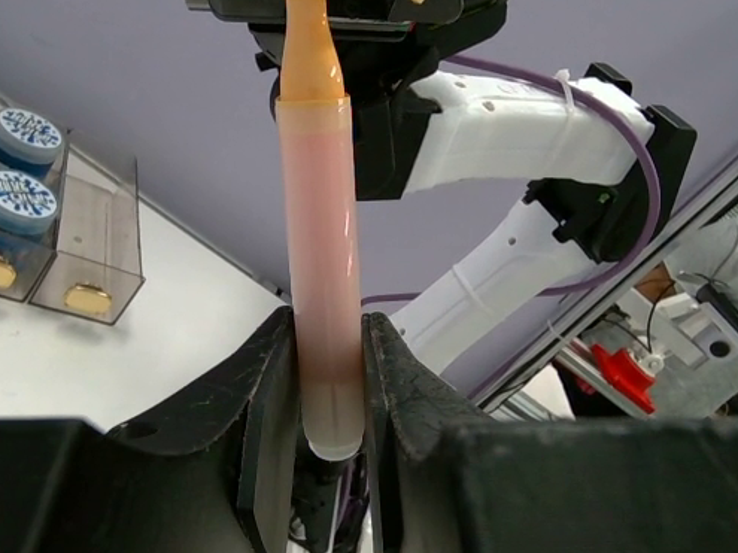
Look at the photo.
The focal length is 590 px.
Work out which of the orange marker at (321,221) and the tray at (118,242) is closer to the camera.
The orange marker.

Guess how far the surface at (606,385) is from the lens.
Approximately 148 cm.

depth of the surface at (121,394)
Approximately 50 cm.

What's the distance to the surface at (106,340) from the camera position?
Approximately 53 cm.

